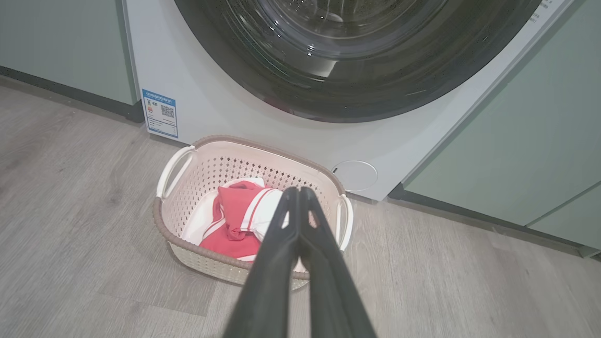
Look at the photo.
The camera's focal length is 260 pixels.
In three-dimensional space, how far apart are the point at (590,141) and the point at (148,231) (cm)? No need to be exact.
93 centimetres
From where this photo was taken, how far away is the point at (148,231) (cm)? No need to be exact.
51 centimetres
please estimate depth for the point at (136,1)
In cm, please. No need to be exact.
42 centimetres
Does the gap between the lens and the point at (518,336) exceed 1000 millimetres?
No
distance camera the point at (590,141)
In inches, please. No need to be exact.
20 inches
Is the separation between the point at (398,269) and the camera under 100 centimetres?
Yes
